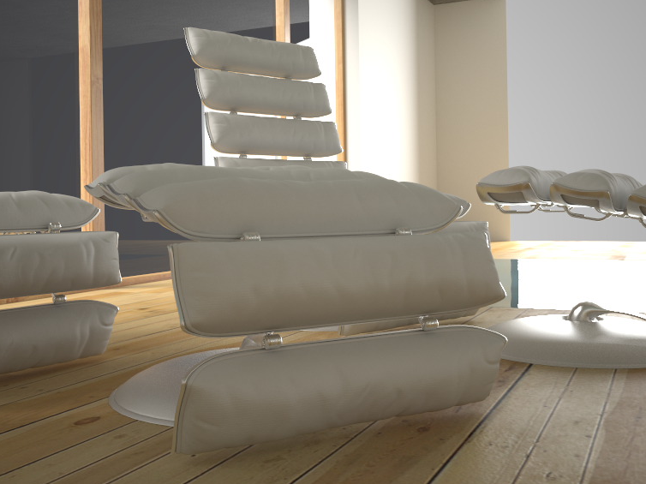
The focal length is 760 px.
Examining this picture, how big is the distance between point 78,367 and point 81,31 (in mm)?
2095

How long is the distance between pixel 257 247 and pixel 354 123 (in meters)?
4.99

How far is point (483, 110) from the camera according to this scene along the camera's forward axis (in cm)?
761

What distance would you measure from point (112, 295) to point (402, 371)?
89.3 inches

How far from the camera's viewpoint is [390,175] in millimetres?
6551

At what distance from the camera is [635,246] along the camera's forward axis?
627 centimetres

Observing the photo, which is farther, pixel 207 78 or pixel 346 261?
pixel 207 78

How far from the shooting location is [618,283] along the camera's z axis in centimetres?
334

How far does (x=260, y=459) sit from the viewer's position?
1061mm

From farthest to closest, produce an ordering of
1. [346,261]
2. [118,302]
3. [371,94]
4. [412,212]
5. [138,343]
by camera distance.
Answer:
[371,94] → [118,302] → [138,343] → [412,212] → [346,261]

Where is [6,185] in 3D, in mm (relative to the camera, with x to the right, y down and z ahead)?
(-1239, -222, 2967)

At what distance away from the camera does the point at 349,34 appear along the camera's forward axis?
5.92 meters

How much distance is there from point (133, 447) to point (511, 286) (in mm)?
2405

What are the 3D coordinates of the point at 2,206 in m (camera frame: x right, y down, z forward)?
(-0.67, -0.08, 1.60)

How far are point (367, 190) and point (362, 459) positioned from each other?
1.45 ft

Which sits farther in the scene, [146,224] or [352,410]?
[146,224]

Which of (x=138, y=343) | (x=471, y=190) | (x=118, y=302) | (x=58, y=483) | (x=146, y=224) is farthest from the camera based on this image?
(x=471, y=190)

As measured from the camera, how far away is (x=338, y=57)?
5.91 metres

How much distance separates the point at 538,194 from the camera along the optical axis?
5.54 feet

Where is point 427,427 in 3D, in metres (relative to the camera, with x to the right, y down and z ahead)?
(0.16, 0.29, 1.20)

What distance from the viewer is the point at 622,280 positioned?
3448mm

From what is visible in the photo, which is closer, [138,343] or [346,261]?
[346,261]

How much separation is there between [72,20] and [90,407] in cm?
239
